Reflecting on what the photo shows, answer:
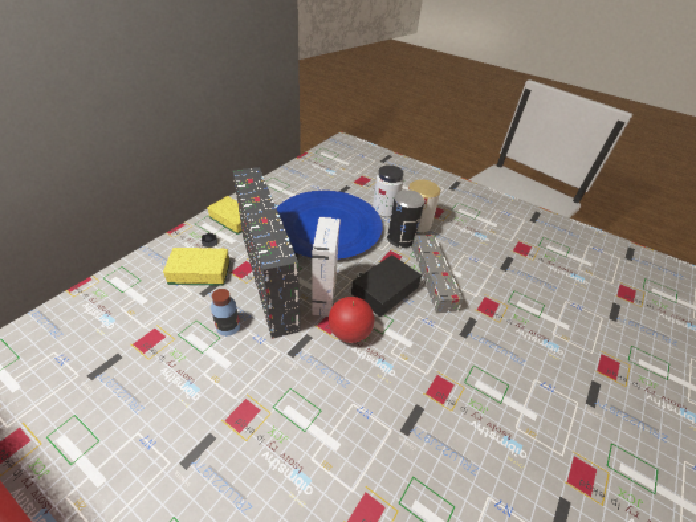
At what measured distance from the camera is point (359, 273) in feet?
2.769

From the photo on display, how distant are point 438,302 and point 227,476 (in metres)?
0.469

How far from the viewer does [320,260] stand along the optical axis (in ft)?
2.167

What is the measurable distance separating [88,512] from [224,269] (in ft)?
1.442

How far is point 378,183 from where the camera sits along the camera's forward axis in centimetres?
95.5

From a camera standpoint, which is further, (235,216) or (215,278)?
(235,216)

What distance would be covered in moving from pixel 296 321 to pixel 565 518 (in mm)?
491

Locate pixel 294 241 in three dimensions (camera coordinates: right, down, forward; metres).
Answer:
(-0.122, -0.044, 0.898)

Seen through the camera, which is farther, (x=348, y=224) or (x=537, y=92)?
(x=537, y=92)

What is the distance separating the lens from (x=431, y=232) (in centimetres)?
97.5

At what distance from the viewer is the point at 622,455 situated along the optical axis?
1.982ft

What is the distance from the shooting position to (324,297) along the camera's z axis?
0.723 metres

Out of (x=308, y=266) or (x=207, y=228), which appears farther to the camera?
(x=207, y=228)

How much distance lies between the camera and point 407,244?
2.996 ft

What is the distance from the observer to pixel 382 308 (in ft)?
2.457

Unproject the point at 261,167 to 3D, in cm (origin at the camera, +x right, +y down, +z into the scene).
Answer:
(-30.1, -32.4, 137.6)

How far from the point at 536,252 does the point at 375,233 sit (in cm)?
38.6
